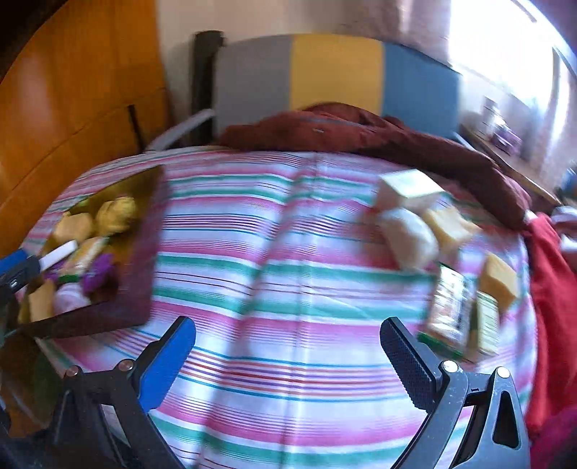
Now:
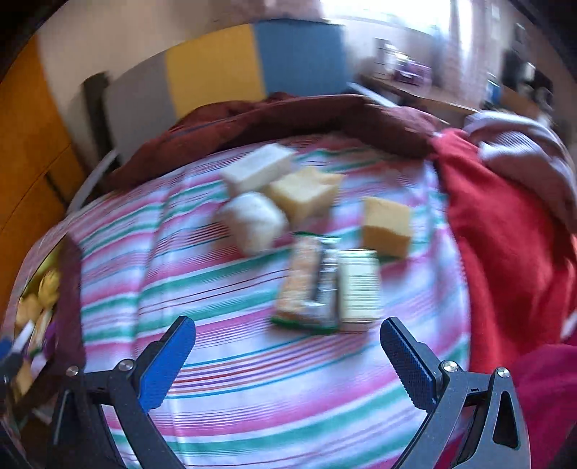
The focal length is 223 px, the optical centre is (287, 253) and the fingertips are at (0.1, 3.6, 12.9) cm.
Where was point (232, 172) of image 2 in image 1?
[392, 184]
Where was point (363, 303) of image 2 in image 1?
[490, 339]
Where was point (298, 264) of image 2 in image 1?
[445, 292]
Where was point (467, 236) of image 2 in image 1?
[542, 309]
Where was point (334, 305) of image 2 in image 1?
[467, 335]
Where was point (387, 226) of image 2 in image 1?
[504, 283]
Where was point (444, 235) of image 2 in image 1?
[529, 303]
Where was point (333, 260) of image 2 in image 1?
[468, 297]
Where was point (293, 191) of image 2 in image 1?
[445, 225]
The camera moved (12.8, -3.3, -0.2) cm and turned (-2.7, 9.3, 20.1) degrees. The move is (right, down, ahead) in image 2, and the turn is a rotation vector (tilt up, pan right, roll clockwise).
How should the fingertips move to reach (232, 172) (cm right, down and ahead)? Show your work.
Match in image 1: (392, 184)
Lens distortion: too large to triangulate
Depth ≈ 27.0 cm
Right of the camera ≈ -7.3 cm
Down from the camera ≈ -10.5 cm
From the fingertips = (right, down, depth) - fingertips = (-7.3, -10.5, 27.0) - (0.1, 3.6, 12.9) = (-7.4, -14.1, 14.1) cm
Is that point where the fingertips would close? no
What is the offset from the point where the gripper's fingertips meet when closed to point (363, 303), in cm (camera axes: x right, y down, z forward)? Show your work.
Match in image 1: (490, 339)
Lens distortion: too large to triangulate
Depth ≈ 17.1 cm
Right of the camera ≈ 6.2 cm
Down from the camera ≈ 4.1 cm
From the fingertips = (right, down, depth) - fingertips = (6.2, 4.1, 17.1) - (0.1, 3.6, 12.9) = (6.1, 0.5, 4.2) cm
Is that point where the fingertips would close? no
